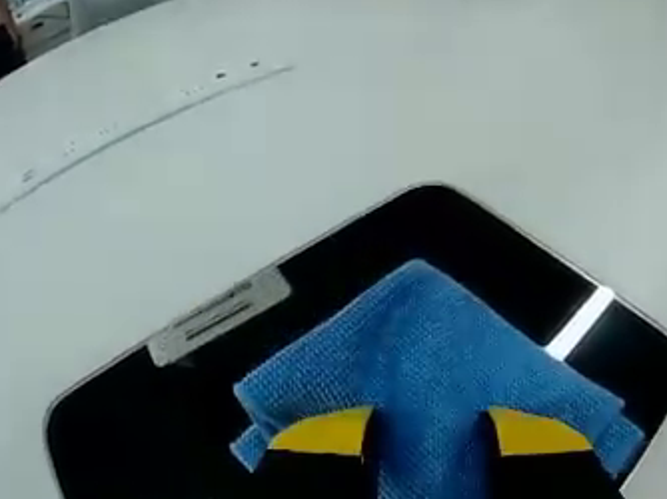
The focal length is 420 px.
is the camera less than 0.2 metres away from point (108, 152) no
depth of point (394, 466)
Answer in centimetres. approximately 10.9 centimetres
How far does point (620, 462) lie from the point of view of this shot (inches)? approximately 3.7 inches
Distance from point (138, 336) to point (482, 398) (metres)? approximately 0.145 metres
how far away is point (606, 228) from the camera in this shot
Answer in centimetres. approximately 18.4 centimetres
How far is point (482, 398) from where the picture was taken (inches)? approximately 4.6 inches
